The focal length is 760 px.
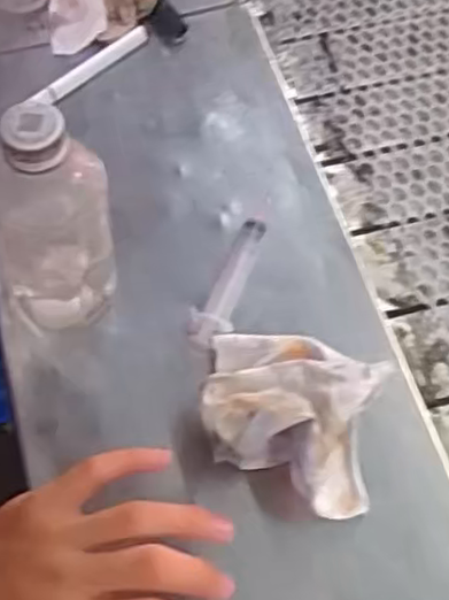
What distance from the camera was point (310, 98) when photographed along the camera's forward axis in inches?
24.94

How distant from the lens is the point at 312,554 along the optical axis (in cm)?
44.9

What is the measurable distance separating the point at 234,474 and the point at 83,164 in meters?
0.206

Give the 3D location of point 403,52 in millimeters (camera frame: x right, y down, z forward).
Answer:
(151, -211, 659)

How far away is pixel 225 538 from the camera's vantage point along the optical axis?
41.4 cm

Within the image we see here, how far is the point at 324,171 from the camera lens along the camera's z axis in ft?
1.956

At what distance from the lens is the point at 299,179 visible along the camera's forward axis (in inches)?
21.72

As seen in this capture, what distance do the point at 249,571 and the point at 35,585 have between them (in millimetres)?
122

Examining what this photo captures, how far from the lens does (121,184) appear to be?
0.530m

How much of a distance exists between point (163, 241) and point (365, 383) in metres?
0.161

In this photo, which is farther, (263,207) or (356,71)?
(356,71)

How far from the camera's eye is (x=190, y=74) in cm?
58.1

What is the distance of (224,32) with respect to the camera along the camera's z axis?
599 mm

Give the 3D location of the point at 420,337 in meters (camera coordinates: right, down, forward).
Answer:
(0.133, 0.025, 0.541)

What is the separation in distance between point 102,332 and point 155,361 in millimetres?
39

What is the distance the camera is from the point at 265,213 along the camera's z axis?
1.758ft

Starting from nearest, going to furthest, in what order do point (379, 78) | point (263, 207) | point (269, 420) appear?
point (269, 420) → point (263, 207) → point (379, 78)

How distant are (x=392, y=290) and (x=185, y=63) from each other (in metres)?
0.233

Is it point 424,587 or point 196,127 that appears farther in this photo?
point 196,127

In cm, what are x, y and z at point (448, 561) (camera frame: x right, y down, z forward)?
(12.3, 14.4, 44.6)

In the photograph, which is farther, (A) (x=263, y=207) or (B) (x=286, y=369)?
(A) (x=263, y=207)

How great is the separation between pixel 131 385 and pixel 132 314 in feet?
0.160

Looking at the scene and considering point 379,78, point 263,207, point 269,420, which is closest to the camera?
point 269,420
